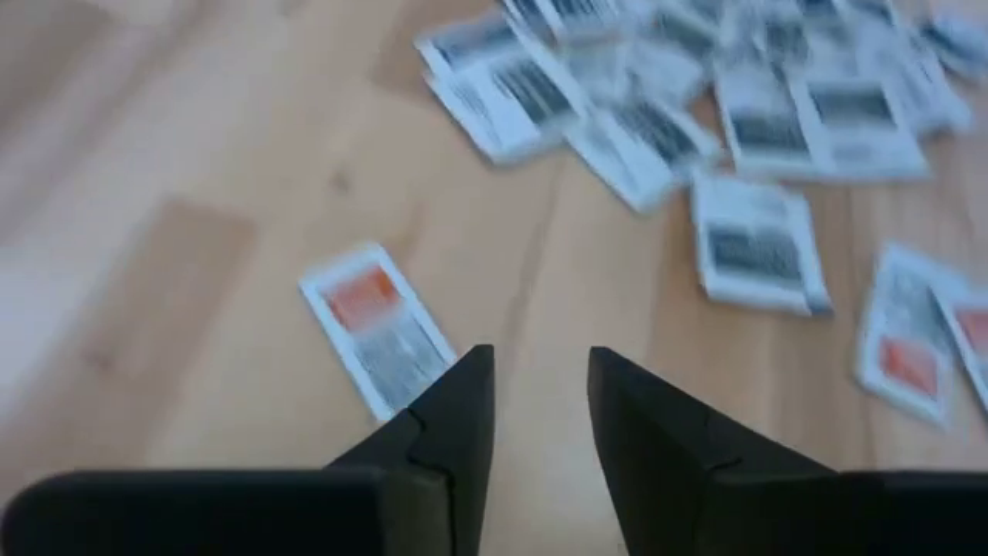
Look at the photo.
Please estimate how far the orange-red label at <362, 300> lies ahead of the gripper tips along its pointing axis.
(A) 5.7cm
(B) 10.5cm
(A)
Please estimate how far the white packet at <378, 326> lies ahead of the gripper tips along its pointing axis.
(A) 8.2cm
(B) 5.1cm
(B)
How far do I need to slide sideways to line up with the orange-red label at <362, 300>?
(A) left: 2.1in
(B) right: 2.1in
(A)
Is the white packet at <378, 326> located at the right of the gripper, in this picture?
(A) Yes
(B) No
(B)
